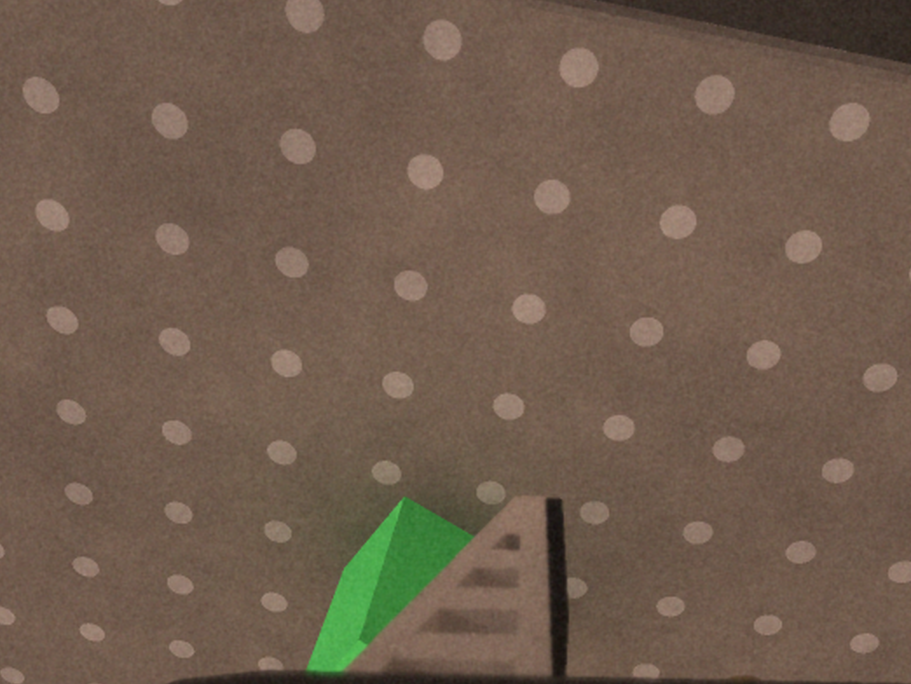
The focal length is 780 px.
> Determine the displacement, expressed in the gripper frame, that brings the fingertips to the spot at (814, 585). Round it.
Right: 2 inches, then down: 4 inches, then forward: 5 inches
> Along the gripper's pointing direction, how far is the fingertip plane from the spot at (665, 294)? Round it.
5 inches
